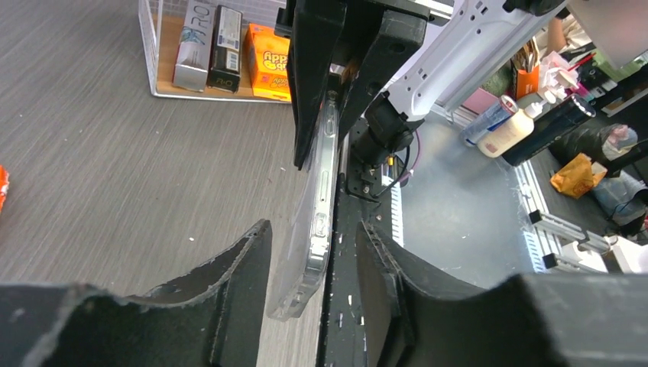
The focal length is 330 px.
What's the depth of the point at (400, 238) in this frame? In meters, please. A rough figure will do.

About 0.57 m.

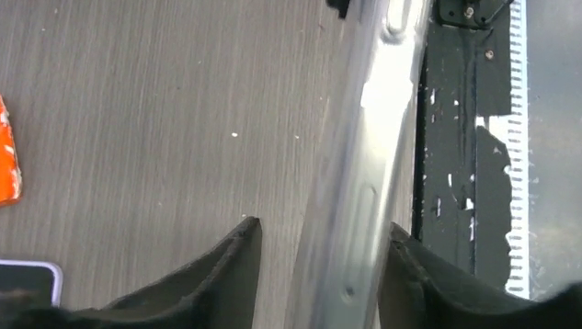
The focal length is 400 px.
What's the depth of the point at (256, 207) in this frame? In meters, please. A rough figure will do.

About 0.40 m.

